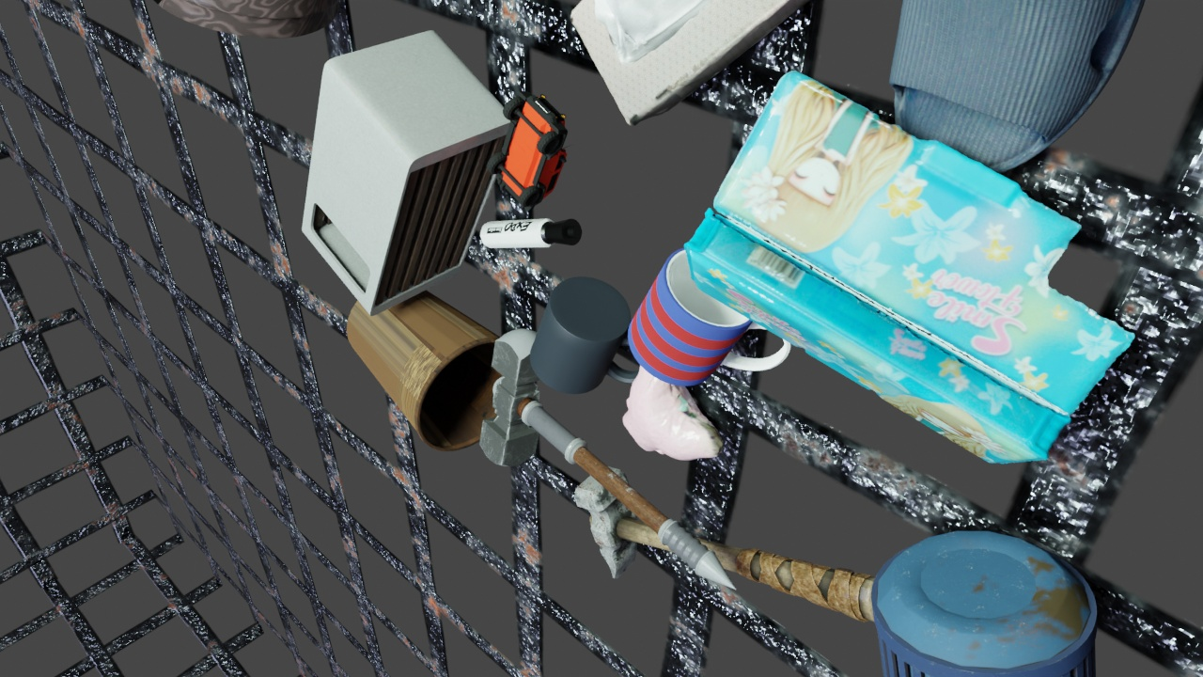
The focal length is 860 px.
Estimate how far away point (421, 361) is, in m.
0.85
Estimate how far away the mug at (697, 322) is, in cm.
63.9
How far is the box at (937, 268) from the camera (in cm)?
48.8
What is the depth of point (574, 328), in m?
0.71
